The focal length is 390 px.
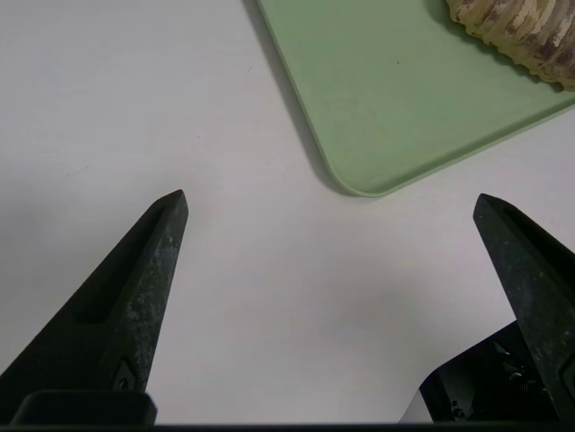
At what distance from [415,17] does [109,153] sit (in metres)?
0.247

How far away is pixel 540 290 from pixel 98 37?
0.279 metres

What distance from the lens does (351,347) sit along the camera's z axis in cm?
28.0

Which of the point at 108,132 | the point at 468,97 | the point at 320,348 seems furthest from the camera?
the point at 468,97

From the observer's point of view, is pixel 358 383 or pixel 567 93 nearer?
pixel 358 383

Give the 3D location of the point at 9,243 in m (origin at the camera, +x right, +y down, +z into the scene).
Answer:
(-0.170, 0.017, 0.239)

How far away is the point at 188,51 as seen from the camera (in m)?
0.264

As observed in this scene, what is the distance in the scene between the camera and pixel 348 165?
281 millimetres

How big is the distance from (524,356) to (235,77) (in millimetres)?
382

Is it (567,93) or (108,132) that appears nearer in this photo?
(108,132)

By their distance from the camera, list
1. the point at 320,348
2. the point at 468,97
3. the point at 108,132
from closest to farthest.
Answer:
the point at 108,132
the point at 320,348
the point at 468,97

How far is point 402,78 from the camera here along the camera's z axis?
0.292 m

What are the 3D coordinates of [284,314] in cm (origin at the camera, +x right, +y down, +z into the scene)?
(-0.2, 6.9, 27.1)

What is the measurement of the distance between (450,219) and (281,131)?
14.8 cm

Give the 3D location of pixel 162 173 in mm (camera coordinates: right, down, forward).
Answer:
(-82, -28, 258)

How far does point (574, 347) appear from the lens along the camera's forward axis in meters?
0.077

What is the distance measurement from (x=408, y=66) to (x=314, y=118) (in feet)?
0.286

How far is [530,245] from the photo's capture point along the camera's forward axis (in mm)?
95

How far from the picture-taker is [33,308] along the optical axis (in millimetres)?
240

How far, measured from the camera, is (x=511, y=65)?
0.312 meters

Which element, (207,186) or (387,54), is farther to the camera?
(387,54)

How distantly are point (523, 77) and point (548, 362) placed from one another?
30.5 centimetres

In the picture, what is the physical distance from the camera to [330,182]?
0.281m
